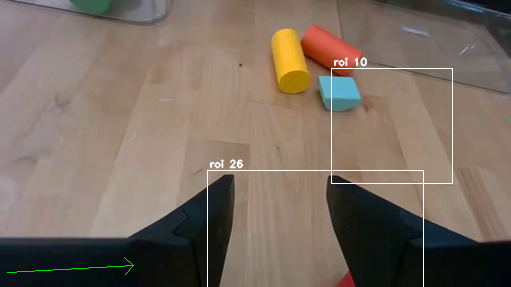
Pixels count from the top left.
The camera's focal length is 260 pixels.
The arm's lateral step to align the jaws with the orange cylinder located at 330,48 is 6.2 cm right.
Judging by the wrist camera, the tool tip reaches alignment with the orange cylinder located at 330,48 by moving up.
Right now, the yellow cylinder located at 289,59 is 15.8 cm from the gripper tips.
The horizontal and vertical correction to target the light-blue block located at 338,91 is 6.2 cm right and 2.2 cm up.
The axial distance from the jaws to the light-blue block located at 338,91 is 14.0 cm.
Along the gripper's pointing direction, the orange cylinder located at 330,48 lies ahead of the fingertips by 17.8 cm.
